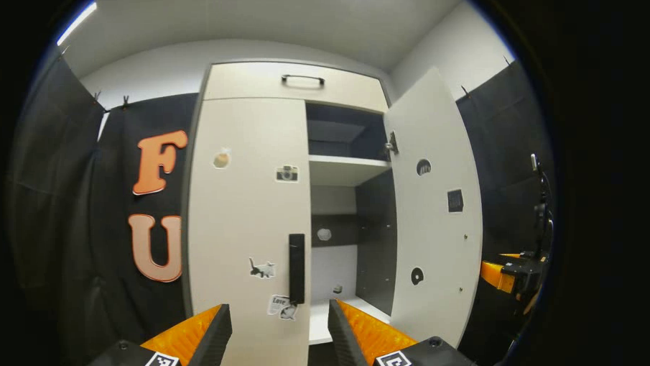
(1) What's the length of the vector from the shoe cabinet at 249,230 to the spot at pixel 363,294?
Solution: Approx. 0.486m.
(2) Roughly how far is the spot at pixel 339,211 from the spot at pixel 185,346 in the actual scene?
Solution: Approx. 0.691m.
(3) Could you check which is nearer to the camera, the spot at pixel 363,294 or the shoe cabinet at 249,230?
Solution: The shoe cabinet at 249,230.
(4) Can you tell how far the spot at pixel 346,132 is from the camera?
Solution: Approx. 0.721m.
(5) From the camera's point of view, is the spot at pixel 356,341 or the spot at pixel 337,203 farther away?
Solution: The spot at pixel 337,203.
(6) How far away does the spot at pixel 185,346 sit from the point where this was shot?
Solution: Approx. 0.065m.
(7) What's the depth of the spot at pixel 353,280 in this frame?
Solution: Approx. 0.721m.
(8) Say the depth of the spot at pixel 339,211.
Solution: Approx. 0.747m.
